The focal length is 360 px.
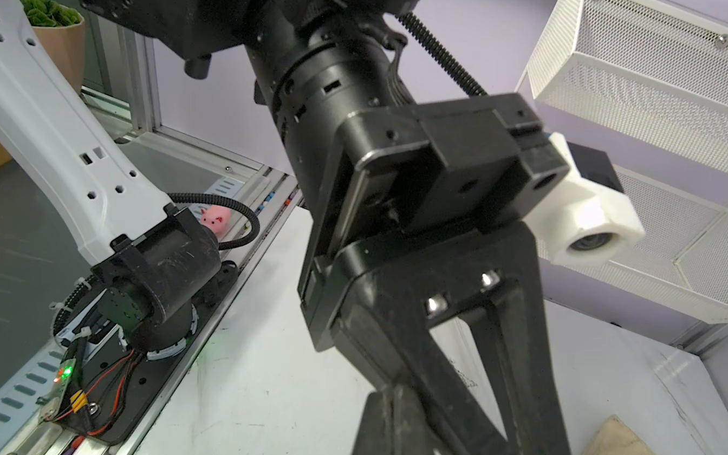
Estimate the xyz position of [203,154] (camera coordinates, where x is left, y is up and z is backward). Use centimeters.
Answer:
(27.4, 12.0, -64.2)

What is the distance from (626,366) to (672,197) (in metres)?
0.244

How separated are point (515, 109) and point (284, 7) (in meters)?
0.086

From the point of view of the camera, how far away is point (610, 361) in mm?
533

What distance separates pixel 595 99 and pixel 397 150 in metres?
0.320

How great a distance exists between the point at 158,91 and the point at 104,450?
19.93 inches

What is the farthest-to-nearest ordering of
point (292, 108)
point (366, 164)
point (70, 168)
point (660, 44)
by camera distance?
point (660, 44), point (70, 168), point (292, 108), point (366, 164)

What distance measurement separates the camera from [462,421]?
95mm

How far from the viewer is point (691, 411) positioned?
505 mm

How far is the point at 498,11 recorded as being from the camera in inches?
16.05

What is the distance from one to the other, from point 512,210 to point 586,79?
0.263 m

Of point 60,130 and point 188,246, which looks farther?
point 188,246

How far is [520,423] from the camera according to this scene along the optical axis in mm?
108

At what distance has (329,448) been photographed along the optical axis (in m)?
0.377

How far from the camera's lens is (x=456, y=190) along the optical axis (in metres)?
0.098

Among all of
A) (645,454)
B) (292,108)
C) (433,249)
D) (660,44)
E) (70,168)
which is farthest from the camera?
(645,454)

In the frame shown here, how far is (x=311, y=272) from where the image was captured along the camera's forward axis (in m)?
0.124

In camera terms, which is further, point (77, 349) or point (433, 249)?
point (77, 349)

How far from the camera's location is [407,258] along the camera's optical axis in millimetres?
100

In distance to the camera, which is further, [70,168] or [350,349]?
[70,168]

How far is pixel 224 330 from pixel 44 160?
0.233m

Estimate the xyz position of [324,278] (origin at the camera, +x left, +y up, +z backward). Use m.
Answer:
(0.012, -0.014, -0.115)

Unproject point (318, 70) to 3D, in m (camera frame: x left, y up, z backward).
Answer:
(0.016, 0.052, -0.126)
